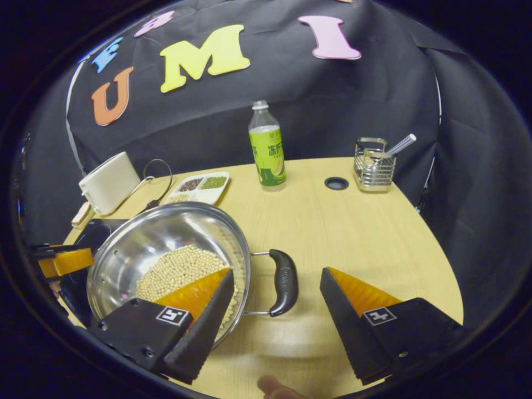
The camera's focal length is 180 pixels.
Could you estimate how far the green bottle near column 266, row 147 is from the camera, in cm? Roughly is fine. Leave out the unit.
32

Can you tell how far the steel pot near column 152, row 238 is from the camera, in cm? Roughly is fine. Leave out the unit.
26

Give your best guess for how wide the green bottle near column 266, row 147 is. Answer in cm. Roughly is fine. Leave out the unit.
6

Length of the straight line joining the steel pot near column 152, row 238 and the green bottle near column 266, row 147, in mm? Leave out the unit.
288

